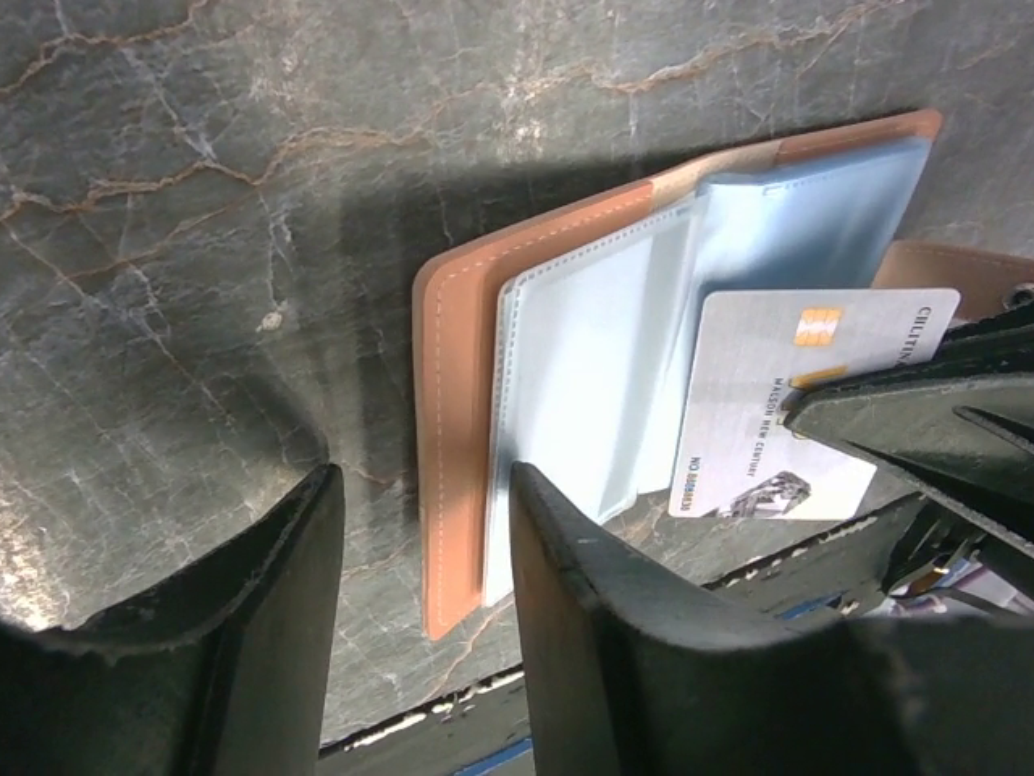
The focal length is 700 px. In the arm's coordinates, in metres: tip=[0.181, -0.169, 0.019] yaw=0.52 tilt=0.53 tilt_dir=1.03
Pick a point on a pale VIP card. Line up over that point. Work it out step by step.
Pale VIP card: pixel (786, 340)
Going straight down, the gripper lands at: (423, 477)
Offset right in the image ≈ 0.093 m
Offset up in the image ≈ 0.012 m
Image right, in the arm's axes = (cos(yaw), sin(yaw)) = (cos(0.52), sin(0.52)) = (0.868, 0.497)
Image up, in the arm's axes = (-sin(yaw), cos(yaw)) = (-0.497, 0.868)
Move = offset right * image right + offset up * image up = 0.093 * (0.868, 0.497) + 0.012 * (-0.497, 0.868) = (0.075, 0.057) m
New position = tip + move = (0.181, -0.169) + (0.075, 0.057) = (0.256, -0.112) m
Distance to move = sqrt(0.075^2 + 0.057^2) = 0.094 m
Lined up already (within 0.02 m)? 0.094 >= 0.02, so no
